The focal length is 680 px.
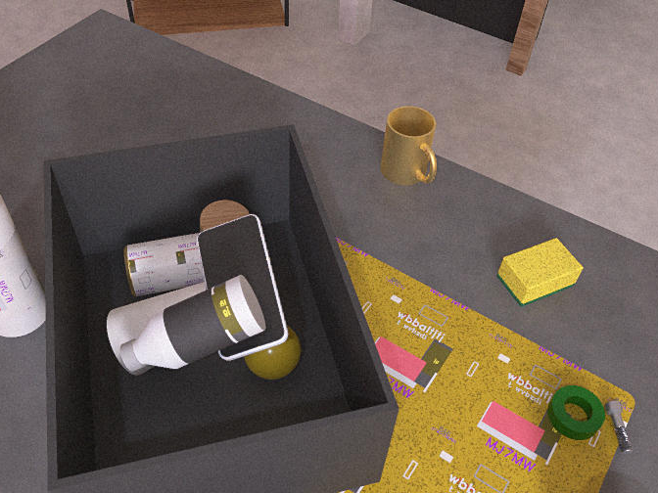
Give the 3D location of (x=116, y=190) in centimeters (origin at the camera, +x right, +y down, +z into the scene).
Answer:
(-26.5, -7.0, 84.7)

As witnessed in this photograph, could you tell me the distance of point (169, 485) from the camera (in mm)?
602

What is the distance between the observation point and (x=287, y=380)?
80.9 cm

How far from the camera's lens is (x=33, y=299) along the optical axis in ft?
2.680

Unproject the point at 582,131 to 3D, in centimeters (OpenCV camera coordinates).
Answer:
(79.1, -36.0, 215.0)

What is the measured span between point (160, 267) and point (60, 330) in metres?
0.184

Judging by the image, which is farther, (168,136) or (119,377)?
(168,136)

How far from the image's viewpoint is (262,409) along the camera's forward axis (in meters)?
0.784

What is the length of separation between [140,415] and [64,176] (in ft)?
0.968

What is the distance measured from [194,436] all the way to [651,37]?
7.895 ft

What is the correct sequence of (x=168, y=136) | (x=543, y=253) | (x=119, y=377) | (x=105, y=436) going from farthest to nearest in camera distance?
(x=168, y=136), (x=543, y=253), (x=119, y=377), (x=105, y=436)

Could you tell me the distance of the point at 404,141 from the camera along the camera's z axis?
97.4 centimetres

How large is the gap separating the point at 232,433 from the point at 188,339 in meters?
0.164

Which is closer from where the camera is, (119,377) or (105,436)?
(105,436)

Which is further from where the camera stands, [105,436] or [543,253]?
[543,253]

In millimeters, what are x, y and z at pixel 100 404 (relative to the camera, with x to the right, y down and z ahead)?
(-261, 181, 779)

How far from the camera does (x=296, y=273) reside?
91.4 centimetres

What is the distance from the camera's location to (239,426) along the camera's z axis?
0.769 m

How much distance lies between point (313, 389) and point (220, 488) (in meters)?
0.194

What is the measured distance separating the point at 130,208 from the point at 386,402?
444mm

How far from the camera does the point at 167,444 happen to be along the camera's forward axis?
0.751 meters

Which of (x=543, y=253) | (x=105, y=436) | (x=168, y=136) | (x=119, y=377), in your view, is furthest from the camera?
(x=168, y=136)

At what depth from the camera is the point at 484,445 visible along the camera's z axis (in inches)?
30.36
